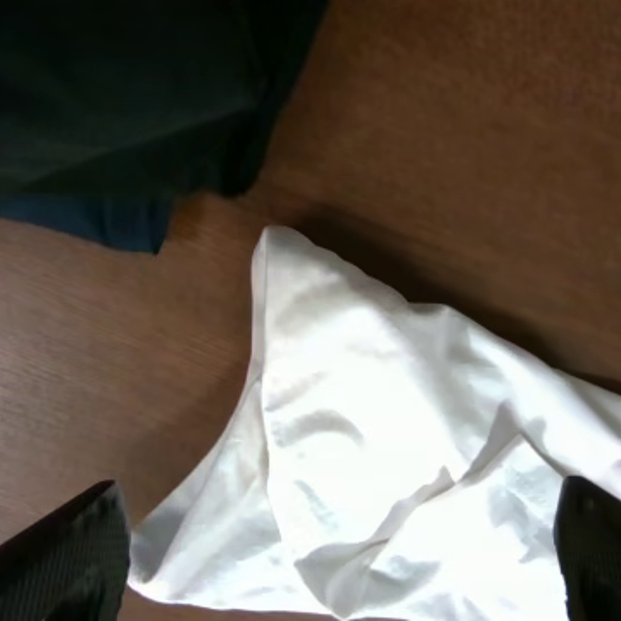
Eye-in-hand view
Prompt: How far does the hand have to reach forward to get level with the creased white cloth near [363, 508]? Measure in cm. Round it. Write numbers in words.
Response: Twelve centimetres.

